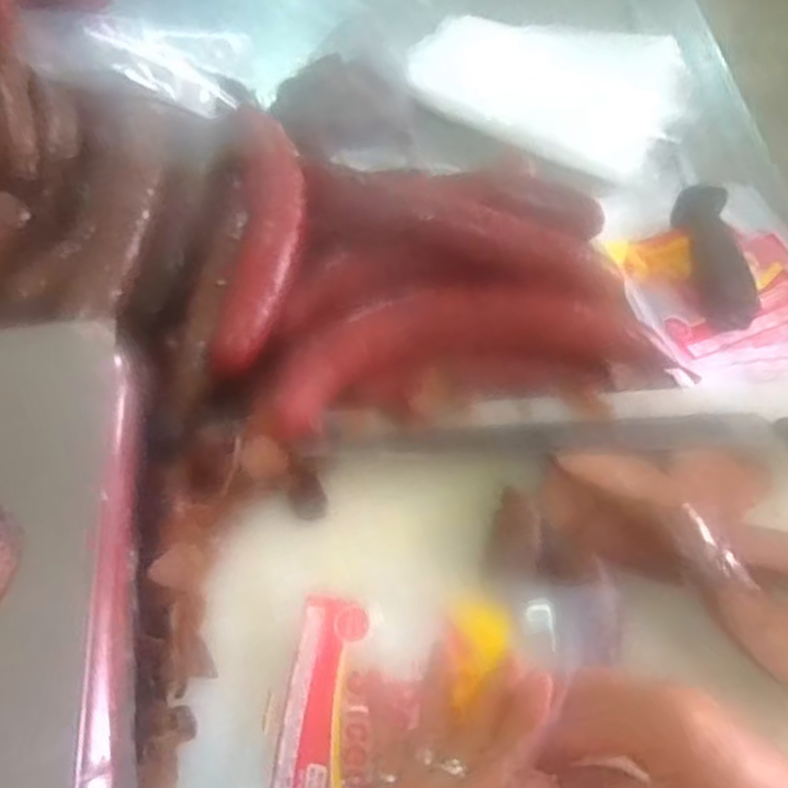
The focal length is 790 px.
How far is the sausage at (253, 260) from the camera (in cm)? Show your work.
Opposite edges: (269, 118), (234, 376)
Actual span: about 16.8 cm
Span in pixels = sqrt((269 - 234)^2 + (376 - 118)^2) = 260 px
Depth = focal length * actual span / span in pixels = 790 * 16.8 / 260 = 51.0 cm
